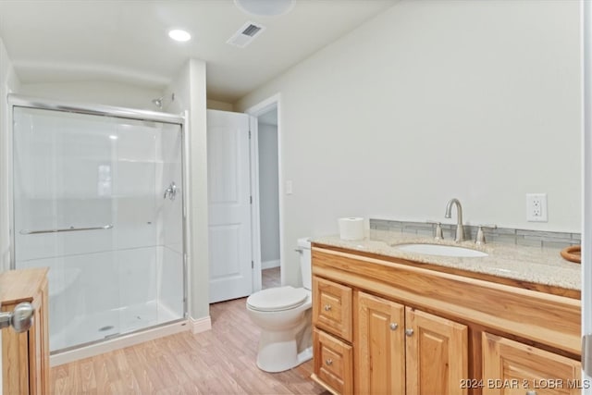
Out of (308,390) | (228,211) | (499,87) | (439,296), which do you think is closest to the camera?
(439,296)

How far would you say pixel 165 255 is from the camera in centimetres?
301

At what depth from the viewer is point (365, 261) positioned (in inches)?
55.1

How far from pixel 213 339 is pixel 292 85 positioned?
2.25 m

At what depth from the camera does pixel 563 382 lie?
2.74 ft

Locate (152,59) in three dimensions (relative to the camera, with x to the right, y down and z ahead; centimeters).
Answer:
(-121, -116, 257)

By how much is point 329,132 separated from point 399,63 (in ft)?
2.28

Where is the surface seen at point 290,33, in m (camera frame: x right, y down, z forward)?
(-0.04, -1.17, 2.19)

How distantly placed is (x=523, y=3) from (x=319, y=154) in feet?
4.83

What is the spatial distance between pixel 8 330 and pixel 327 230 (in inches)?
73.4

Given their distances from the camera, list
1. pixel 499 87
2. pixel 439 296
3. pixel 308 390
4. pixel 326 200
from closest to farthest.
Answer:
pixel 439 296
pixel 499 87
pixel 308 390
pixel 326 200

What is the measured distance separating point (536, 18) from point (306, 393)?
218 cm

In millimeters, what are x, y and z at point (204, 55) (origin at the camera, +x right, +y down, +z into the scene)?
(-753, -1169, 2521)

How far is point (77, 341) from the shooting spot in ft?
7.33

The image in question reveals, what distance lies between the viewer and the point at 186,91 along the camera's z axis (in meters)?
2.67

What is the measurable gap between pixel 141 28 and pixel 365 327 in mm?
2318

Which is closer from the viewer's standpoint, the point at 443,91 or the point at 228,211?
the point at 443,91

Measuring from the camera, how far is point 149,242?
3047mm

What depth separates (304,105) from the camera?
261cm

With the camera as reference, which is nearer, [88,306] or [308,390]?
[308,390]

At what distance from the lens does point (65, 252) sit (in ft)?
8.62

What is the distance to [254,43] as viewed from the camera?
2.32 meters

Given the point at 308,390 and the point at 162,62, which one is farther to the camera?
the point at 162,62
